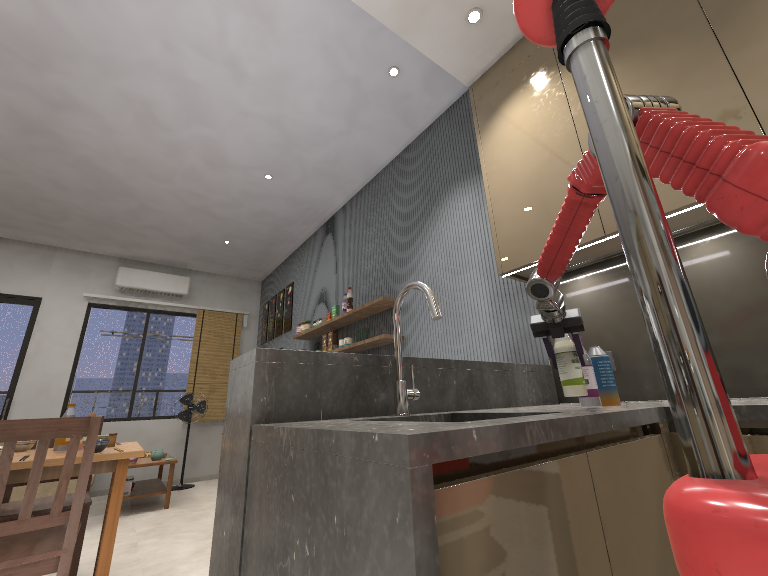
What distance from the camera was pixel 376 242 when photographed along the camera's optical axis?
10.680 ft

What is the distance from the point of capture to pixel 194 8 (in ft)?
6.472

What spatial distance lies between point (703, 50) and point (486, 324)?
4.785ft

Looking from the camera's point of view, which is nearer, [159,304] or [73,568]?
[73,568]

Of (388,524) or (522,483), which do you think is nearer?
(388,524)

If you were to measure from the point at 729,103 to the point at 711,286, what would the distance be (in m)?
0.632

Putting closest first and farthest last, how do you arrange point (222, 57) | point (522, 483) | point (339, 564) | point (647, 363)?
point (339, 564) < point (522, 483) < point (647, 363) < point (222, 57)

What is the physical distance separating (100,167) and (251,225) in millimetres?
1522

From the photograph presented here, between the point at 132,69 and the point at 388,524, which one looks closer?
the point at 388,524

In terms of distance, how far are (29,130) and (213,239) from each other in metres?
2.039

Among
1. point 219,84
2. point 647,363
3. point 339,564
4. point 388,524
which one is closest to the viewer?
point 388,524

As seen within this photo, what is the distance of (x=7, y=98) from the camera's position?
247.3 centimetres

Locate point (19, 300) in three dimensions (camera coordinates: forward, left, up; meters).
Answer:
(4.279, 4.561, -0.156)

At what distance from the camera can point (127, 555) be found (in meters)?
2.368

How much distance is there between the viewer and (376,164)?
3316 mm

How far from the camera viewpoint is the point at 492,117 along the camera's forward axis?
1.888m

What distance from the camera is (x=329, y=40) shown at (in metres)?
2.176

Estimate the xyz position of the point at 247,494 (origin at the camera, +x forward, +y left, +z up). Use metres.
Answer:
(0.783, 0.313, -0.473)

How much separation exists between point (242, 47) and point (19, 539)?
2754mm

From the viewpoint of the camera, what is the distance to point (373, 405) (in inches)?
41.35

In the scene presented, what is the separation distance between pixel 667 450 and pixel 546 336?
376 millimetres

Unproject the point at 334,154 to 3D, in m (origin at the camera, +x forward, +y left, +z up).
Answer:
(3.161, 0.458, 1.234)

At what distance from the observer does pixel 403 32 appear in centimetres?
176.3
